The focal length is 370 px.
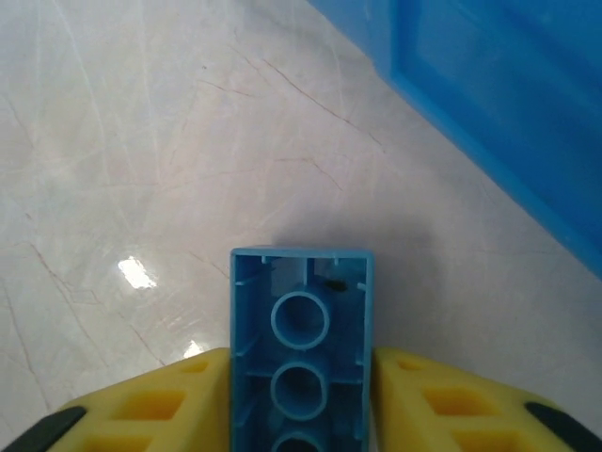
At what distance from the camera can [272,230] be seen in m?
0.106

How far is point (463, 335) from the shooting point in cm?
9.7

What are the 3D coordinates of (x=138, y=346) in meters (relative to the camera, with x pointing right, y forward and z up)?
(-0.049, 0.114, -0.037)

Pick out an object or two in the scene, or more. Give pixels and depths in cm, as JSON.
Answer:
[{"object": "light blue brick", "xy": [301, 348], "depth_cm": 8.7}]

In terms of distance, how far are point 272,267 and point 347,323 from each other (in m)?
0.025

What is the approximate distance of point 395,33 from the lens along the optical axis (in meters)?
0.061

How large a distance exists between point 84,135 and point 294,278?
82 mm

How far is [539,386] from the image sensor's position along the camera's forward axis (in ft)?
0.305

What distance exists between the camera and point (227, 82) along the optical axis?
4.29 inches

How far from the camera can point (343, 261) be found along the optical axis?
99 mm

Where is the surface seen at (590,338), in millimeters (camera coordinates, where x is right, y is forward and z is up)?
(73, 91, -28)

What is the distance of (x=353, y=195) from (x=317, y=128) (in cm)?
2.1

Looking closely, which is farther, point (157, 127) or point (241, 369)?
point (157, 127)

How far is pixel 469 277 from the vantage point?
0.096m

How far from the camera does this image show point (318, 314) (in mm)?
99

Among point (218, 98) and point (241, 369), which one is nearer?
point (241, 369)

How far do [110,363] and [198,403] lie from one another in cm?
6.8
